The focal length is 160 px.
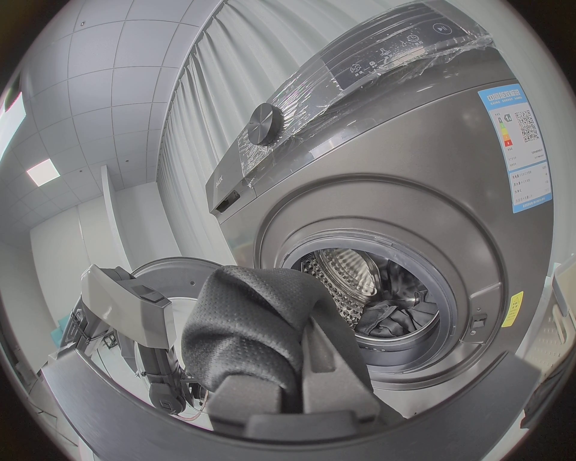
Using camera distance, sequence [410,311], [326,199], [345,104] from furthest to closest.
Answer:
[410,311]
[326,199]
[345,104]

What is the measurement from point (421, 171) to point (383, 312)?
0.395 metres

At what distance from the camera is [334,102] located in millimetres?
124

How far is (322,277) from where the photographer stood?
1.914 feet

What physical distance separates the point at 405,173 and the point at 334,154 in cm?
7.4

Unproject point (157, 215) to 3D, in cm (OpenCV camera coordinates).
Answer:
(-320.7, -36.9, 312.6)

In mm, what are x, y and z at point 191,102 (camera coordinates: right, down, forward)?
(-1019, -1348, 1176)

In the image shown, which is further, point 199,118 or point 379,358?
point 199,118

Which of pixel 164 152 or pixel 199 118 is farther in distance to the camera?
pixel 164 152

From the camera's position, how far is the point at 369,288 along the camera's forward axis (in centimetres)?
52.0

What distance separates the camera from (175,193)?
2.272 metres

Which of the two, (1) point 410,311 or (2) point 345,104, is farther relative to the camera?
(1) point 410,311

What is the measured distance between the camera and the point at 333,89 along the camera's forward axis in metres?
0.120

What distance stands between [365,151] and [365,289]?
0.542 meters

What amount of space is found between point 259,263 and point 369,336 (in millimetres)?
331

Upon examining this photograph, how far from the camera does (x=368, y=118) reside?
117 mm

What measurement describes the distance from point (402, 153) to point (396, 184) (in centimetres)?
3.1

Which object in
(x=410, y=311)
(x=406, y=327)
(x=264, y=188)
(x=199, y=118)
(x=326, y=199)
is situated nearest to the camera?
(x=326, y=199)

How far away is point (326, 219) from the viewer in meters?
0.206

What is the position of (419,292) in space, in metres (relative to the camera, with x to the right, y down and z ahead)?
(0.419, 0.196, 0.385)

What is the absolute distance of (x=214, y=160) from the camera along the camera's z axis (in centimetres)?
115.9

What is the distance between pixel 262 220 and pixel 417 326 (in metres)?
0.465

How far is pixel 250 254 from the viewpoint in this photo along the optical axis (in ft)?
1.148
